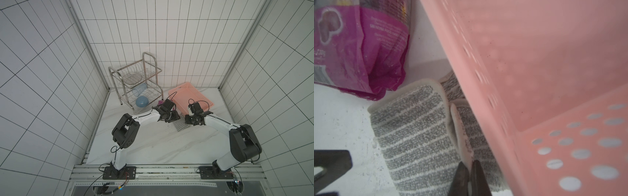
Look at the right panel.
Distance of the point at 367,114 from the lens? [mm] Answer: 172 millimeters or so.
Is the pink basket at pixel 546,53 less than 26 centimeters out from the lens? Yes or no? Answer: yes
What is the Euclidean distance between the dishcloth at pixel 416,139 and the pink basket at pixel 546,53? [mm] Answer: They're about 146 millimeters apart.
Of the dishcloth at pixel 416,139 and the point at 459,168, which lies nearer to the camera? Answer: It's the point at 459,168.
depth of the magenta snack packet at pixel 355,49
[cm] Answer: Around 10.6 centimeters.
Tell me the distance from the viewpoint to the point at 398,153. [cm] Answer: 12.3 centimeters.
